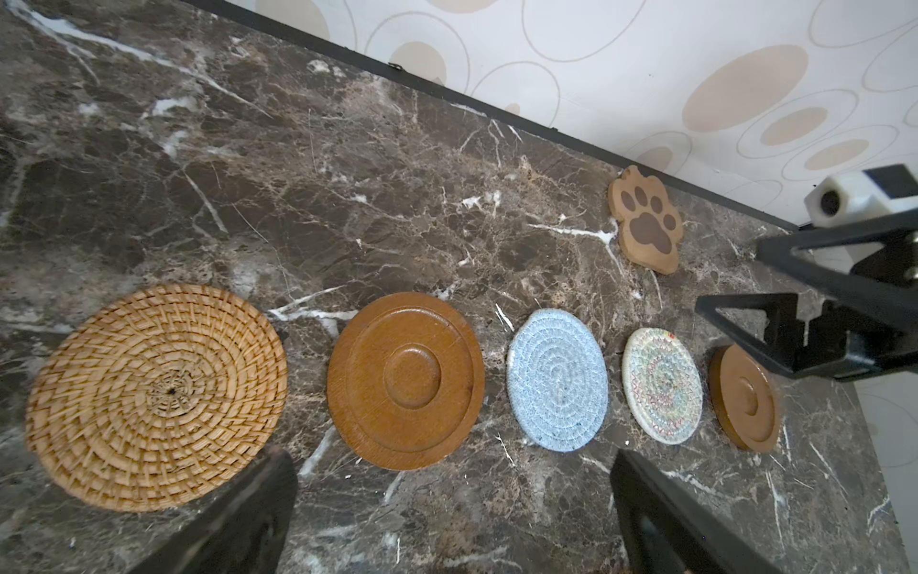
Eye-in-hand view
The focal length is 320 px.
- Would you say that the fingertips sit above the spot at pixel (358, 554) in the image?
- Yes.
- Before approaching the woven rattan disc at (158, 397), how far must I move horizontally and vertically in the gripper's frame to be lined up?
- Aligning the claw with the woven rattan disc at (158, 397) in the gripper frame takes 15.4cm to the left and 3.6cm down.
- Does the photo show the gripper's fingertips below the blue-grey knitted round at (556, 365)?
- Yes.
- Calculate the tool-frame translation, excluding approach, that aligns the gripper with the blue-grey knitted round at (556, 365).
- To line the gripper up with the blue-grey knitted round at (556, 365) in its own frame, it should move 8.8cm to the right and 9.1cm down.
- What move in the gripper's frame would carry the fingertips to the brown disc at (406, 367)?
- The fingertips will meet the brown disc at (406, 367) after a gripper-frame move of 3.2cm to the left, 5.8cm down and 11.5cm forward.
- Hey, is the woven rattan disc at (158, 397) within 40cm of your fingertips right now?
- Yes.
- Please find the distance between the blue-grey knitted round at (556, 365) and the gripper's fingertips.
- Right now, the blue-grey knitted round at (556, 365) is 20.0cm from the gripper tips.
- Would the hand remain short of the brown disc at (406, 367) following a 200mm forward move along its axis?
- No.
